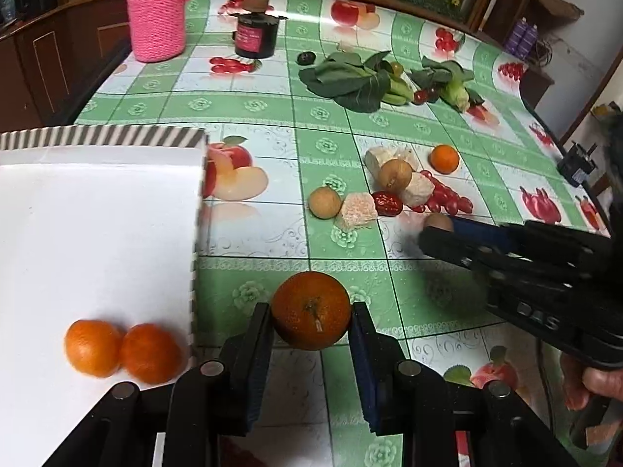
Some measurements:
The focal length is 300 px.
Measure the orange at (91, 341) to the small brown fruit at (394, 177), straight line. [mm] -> 225 millimeters
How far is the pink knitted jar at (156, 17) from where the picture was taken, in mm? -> 267 millimeters
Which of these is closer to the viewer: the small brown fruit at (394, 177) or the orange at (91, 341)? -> the orange
